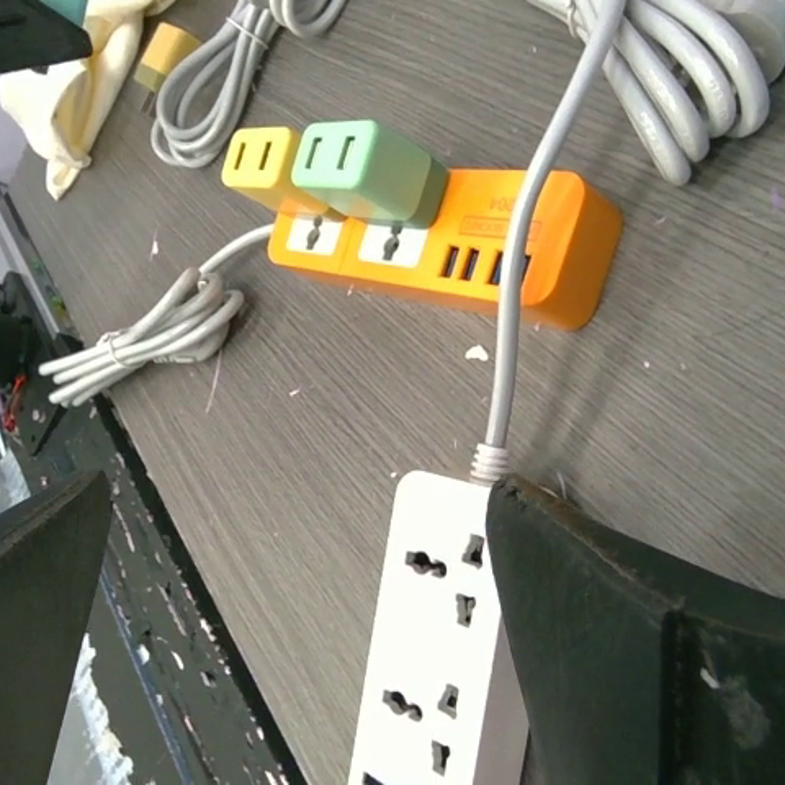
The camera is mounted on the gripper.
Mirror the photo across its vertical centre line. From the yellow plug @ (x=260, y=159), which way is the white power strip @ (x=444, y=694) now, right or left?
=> Left.
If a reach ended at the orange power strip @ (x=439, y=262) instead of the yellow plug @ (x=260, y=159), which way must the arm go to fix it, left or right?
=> Left.
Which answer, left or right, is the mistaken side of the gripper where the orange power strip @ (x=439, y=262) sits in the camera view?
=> Left.
